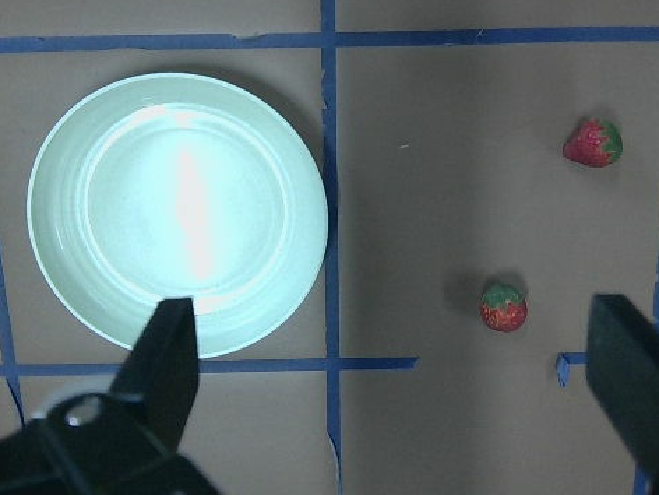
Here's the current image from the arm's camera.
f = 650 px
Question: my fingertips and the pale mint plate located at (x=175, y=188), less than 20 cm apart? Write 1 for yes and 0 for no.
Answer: 0

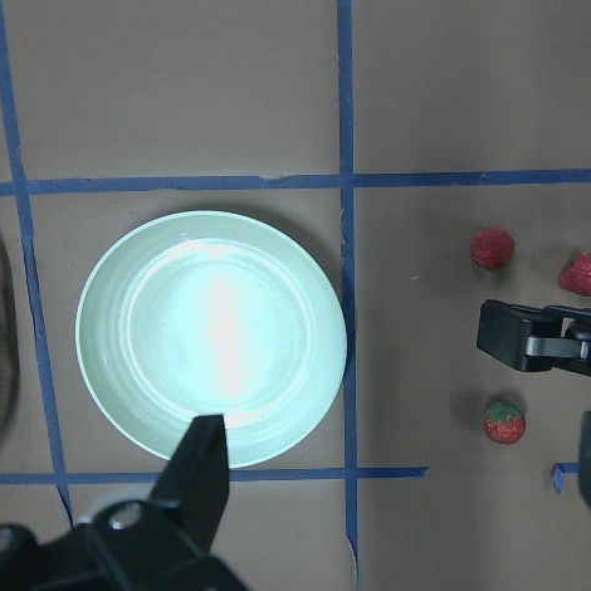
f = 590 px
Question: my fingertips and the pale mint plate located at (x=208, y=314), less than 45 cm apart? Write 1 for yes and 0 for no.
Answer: 1

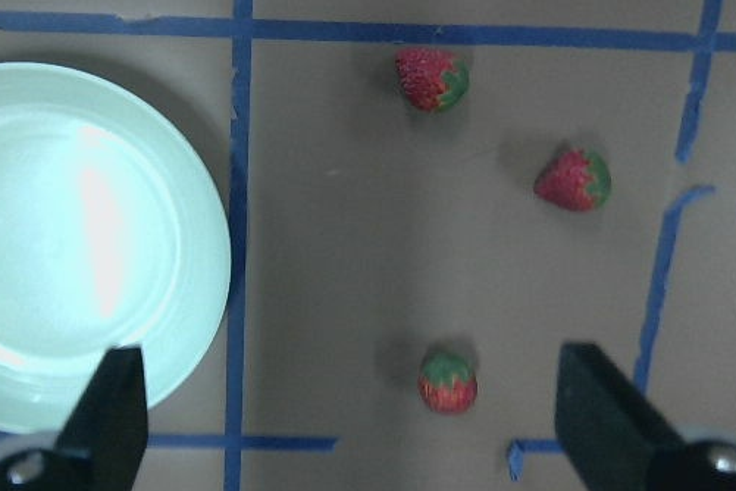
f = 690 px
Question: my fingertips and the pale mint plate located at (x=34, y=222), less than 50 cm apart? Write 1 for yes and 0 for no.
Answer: 1

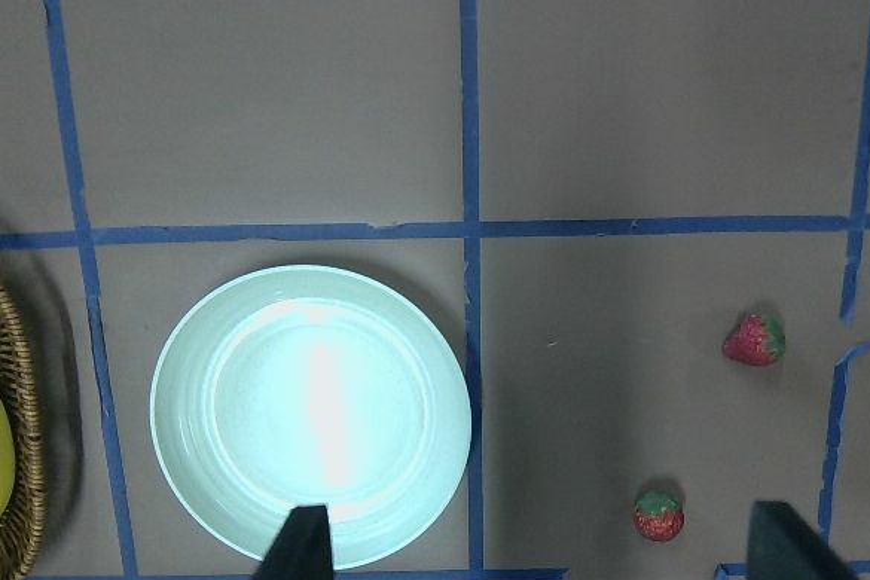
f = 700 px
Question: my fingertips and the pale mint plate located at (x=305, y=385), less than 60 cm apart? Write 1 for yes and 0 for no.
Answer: 1

